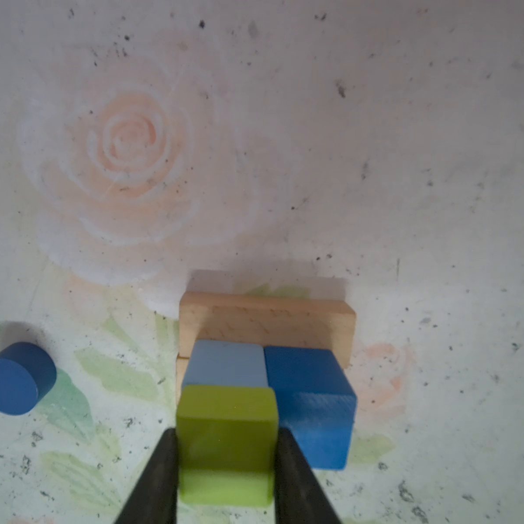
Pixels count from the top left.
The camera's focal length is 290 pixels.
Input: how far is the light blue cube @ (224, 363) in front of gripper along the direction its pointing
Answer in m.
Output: 0.025
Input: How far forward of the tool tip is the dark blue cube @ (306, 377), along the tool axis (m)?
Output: 0.019
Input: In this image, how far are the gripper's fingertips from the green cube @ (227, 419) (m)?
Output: 0.016
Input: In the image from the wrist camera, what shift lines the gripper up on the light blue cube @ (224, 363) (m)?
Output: 0.001 to the right; 0.010 up
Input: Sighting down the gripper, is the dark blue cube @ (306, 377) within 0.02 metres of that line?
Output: no
